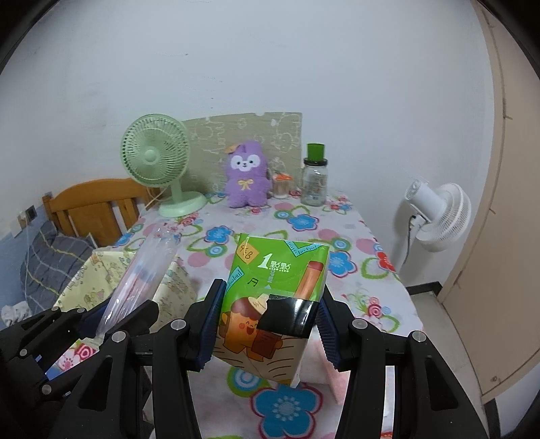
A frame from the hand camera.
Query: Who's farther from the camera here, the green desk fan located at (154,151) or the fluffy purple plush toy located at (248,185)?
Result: fluffy purple plush toy
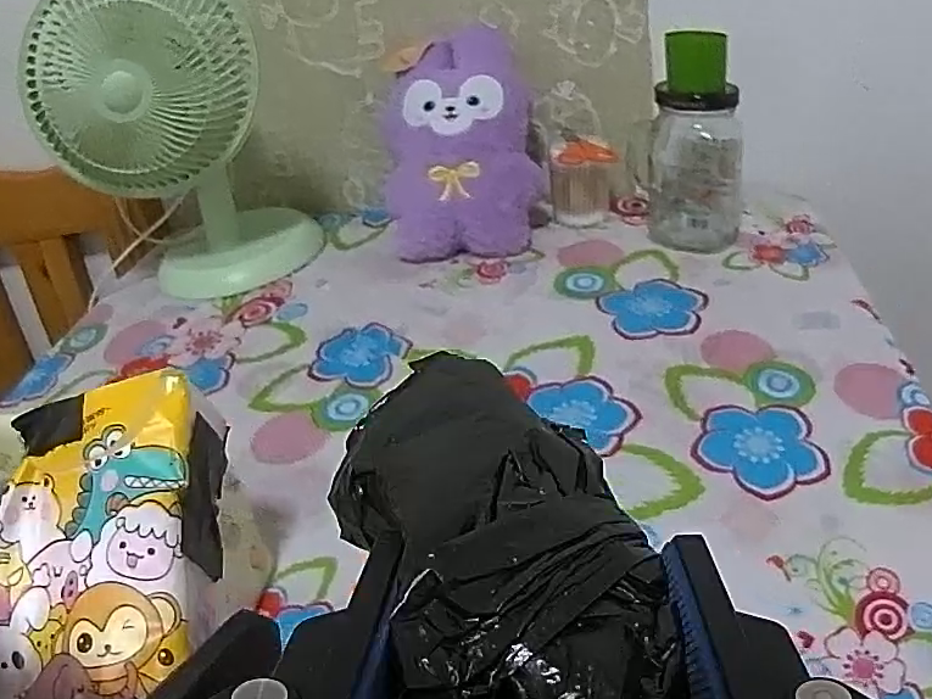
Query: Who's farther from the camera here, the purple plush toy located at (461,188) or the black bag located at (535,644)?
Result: purple plush toy
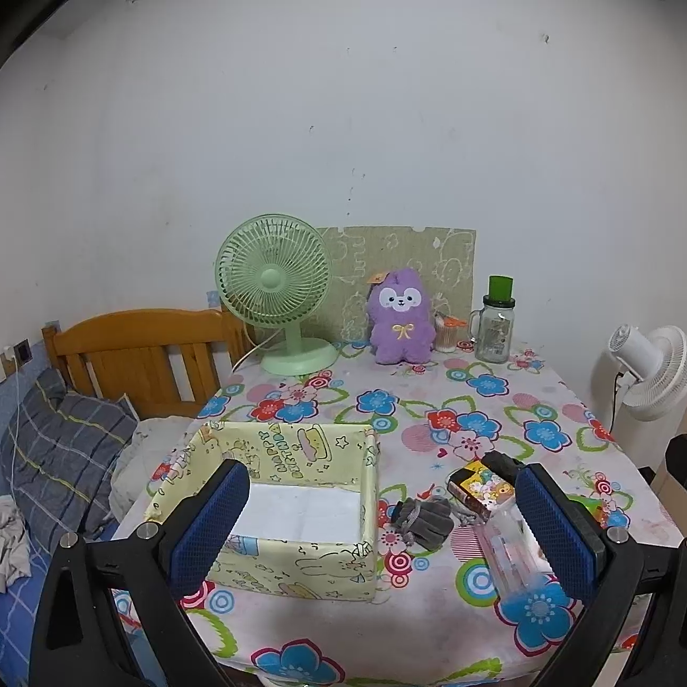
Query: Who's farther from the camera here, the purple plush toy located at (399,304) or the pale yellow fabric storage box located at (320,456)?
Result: purple plush toy
